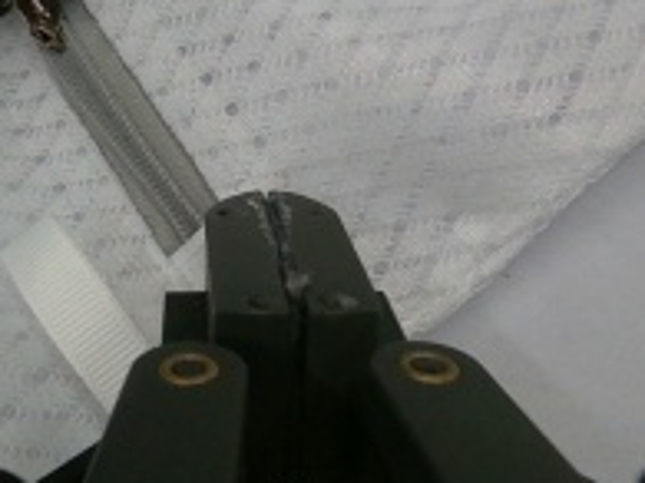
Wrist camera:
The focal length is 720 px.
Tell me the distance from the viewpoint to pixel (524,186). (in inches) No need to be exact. 5 inches.
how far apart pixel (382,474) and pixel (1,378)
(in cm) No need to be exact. 6 centimeters.
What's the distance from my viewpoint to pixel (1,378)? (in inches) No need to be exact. 4 inches.
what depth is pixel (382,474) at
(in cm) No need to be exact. 7 centimeters.
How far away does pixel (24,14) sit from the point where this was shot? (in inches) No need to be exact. 5 inches.
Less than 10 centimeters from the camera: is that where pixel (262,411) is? Yes.
